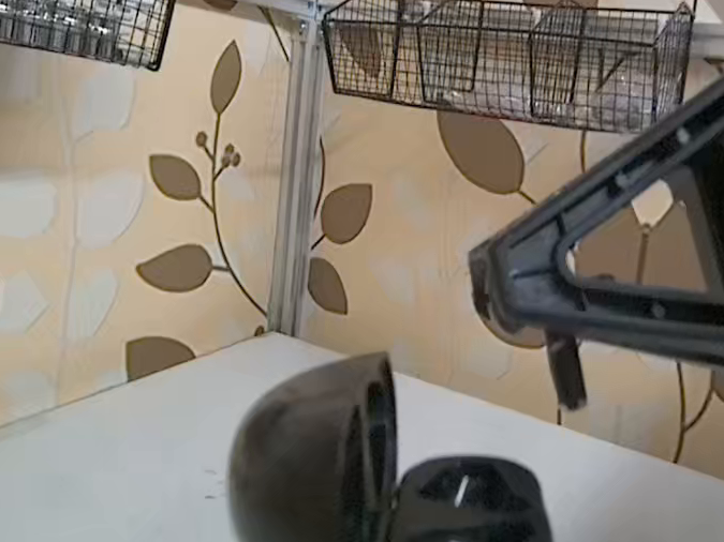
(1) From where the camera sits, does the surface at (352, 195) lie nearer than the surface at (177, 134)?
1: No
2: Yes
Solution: 1: No
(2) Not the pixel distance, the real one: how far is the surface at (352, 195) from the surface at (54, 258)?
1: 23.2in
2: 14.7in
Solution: 2: 14.7in
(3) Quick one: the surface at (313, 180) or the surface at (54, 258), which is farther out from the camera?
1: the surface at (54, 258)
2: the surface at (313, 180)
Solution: 2: the surface at (313, 180)
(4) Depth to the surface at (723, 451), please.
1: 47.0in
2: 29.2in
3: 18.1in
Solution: 2: 29.2in
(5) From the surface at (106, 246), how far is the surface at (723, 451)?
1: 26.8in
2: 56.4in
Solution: 1: 26.8in
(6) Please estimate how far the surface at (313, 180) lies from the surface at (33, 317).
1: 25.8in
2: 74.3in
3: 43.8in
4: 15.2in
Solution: 4: 15.2in
